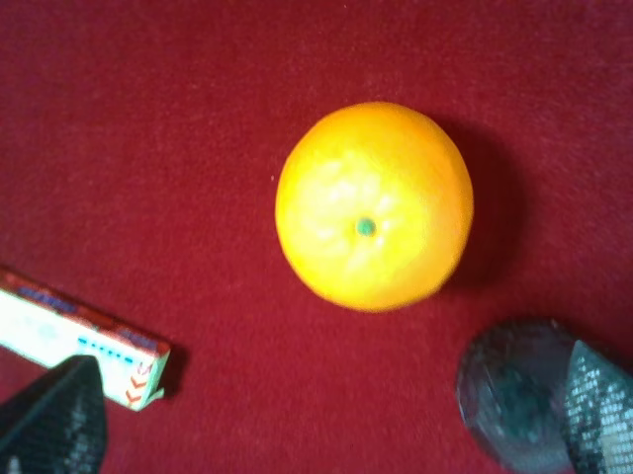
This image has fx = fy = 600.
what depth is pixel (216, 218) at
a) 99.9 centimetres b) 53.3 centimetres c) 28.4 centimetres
c) 28.4 centimetres
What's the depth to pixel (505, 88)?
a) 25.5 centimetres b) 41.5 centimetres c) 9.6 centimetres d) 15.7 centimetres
a) 25.5 centimetres
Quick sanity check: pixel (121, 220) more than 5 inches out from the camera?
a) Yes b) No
a) Yes
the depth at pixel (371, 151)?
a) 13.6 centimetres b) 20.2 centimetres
b) 20.2 centimetres
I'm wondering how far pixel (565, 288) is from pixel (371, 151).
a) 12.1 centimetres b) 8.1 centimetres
a) 12.1 centimetres
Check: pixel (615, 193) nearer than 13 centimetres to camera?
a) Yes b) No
b) No
